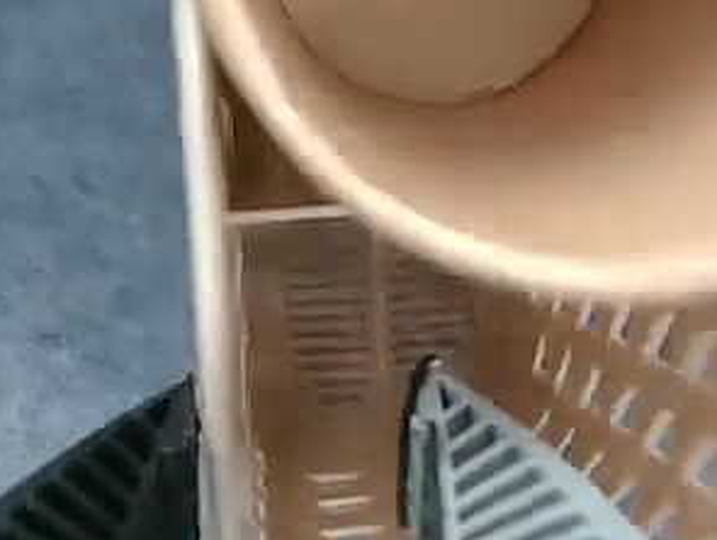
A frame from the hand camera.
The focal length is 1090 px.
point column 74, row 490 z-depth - 10.9 centimeters
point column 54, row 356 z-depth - 26.8 centimeters
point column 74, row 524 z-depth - 10.5 centimeters
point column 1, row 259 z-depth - 26.3 centimeters
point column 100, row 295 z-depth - 26.6 centimeters
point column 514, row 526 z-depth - 10.4 centimeters
